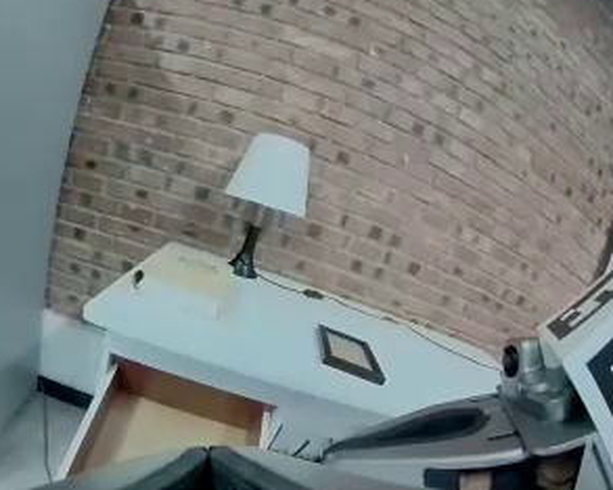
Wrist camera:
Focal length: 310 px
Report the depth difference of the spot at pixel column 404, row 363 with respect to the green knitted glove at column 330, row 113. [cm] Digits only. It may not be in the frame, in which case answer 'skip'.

skip

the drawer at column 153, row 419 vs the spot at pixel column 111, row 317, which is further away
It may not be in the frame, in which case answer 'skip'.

drawer at column 153, row 419

